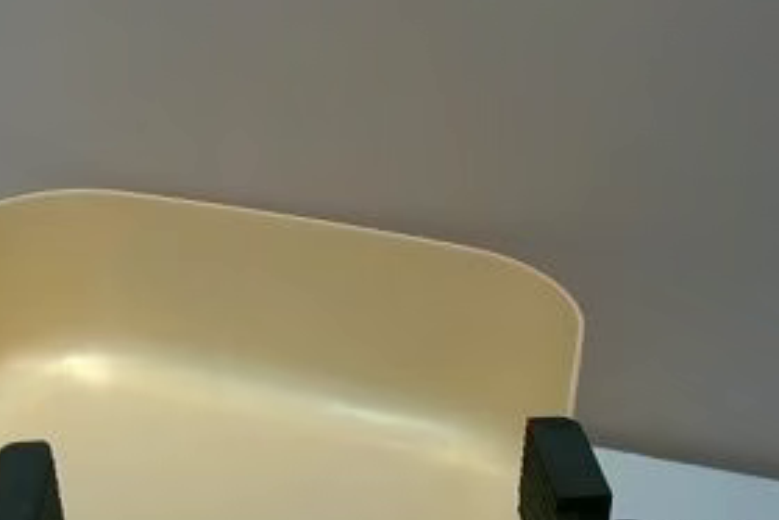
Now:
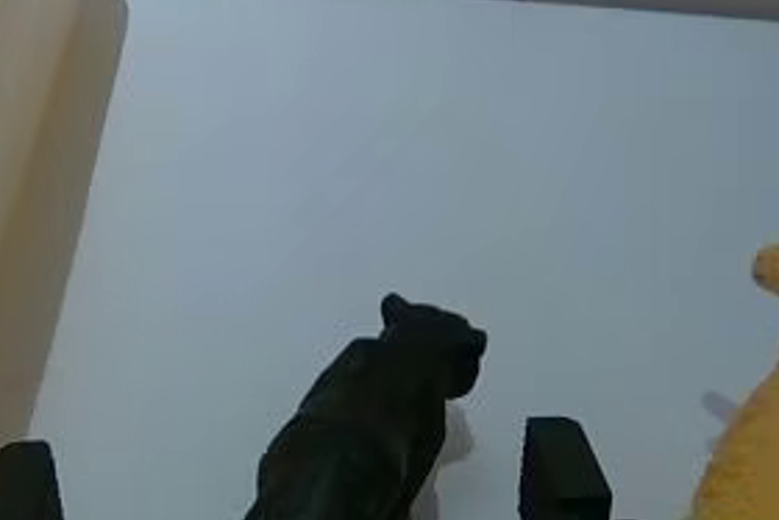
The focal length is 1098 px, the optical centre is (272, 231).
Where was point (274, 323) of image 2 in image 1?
out of view
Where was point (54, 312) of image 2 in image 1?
out of view
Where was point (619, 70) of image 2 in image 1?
out of view
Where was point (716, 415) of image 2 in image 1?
out of view
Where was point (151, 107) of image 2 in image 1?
out of view
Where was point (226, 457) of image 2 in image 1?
out of view
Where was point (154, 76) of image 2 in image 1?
out of view
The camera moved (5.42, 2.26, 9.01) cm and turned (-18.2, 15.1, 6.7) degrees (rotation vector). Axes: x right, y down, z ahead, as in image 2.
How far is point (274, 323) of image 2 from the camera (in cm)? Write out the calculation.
Same point in image 1: out of view, so can't triangulate
Estimated depth: about 27.6 cm
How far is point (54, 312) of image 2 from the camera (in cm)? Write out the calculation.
Same point in image 1: out of view, so can't triangulate
Estimated depth: about 27.2 cm
